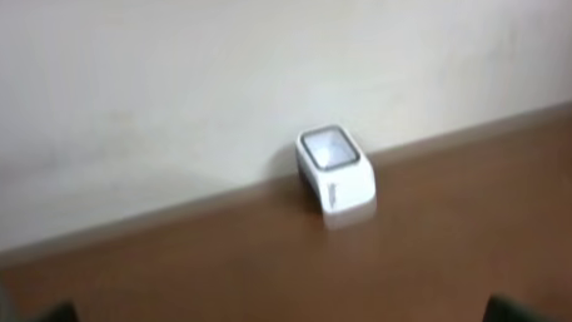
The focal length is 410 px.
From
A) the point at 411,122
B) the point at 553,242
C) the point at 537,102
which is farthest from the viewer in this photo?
the point at 537,102

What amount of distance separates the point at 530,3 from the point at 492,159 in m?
0.281

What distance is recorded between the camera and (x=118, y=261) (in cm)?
58.0

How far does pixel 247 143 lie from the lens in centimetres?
67.7

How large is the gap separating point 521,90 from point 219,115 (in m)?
0.587

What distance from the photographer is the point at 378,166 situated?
0.720 metres

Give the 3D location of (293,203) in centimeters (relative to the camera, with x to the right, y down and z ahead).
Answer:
(1.2, 6.9, 65.2)

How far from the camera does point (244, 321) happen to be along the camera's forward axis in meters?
0.463

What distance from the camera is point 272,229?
0.602m

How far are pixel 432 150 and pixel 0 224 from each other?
0.729 metres

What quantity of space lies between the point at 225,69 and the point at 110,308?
14.35 inches

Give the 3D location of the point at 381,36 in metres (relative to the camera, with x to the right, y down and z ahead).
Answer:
(0.152, -0.198, 0.657)

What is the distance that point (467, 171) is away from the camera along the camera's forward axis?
674 millimetres

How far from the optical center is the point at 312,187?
25.16 inches

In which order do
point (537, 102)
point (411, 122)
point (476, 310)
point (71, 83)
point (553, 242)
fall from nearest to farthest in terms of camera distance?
point (476, 310), point (553, 242), point (71, 83), point (411, 122), point (537, 102)

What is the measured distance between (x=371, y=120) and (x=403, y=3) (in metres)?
0.197

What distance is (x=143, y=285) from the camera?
1.746ft

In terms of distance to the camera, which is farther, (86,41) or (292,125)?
(292,125)

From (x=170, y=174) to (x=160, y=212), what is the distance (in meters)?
0.067

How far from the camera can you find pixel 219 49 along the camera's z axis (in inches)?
23.41

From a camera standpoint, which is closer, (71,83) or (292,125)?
(71,83)

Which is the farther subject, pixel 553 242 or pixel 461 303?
pixel 553 242

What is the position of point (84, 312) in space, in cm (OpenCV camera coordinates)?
(-25.5, 19.2, 50.3)
